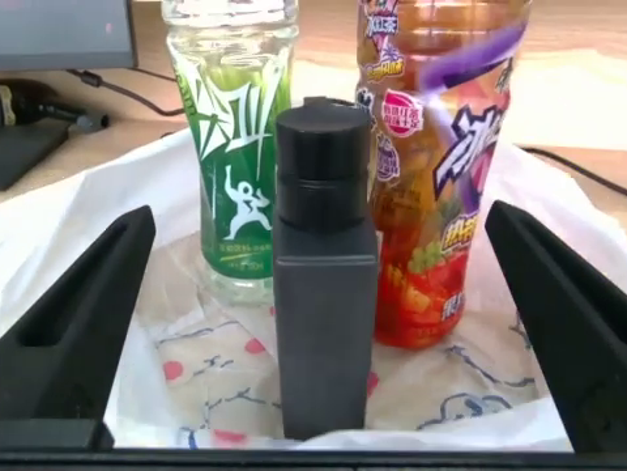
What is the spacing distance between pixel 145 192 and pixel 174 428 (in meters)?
0.133

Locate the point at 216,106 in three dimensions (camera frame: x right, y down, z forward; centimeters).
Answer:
(-4.7, -6.2, 20.9)

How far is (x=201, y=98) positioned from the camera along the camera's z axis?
8.28 inches

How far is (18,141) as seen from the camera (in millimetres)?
491

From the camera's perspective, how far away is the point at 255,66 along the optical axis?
201mm

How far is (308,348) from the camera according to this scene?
14.8cm

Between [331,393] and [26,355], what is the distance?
0.365ft

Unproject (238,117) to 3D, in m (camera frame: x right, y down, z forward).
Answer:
(-0.037, -0.058, 0.212)

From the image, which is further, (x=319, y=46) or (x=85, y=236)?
(x=319, y=46)

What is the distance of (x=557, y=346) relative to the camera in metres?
0.095

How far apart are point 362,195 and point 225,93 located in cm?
10.0

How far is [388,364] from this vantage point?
22.3cm

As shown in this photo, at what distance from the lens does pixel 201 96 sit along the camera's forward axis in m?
0.209

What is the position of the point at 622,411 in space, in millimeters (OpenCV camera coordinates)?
(52, 29, 75)

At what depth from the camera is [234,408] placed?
0.203 m

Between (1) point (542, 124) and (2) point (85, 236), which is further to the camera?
(1) point (542, 124)

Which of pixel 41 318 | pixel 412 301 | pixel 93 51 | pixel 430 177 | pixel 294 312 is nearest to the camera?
pixel 41 318

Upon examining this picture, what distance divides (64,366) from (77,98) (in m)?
0.622

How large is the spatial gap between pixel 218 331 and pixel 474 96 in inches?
6.88

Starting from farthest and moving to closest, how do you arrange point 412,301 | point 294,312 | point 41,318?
1. point 412,301
2. point 294,312
3. point 41,318

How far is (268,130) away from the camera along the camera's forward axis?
223 millimetres

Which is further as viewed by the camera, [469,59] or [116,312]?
[469,59]

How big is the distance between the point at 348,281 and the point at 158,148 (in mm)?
166
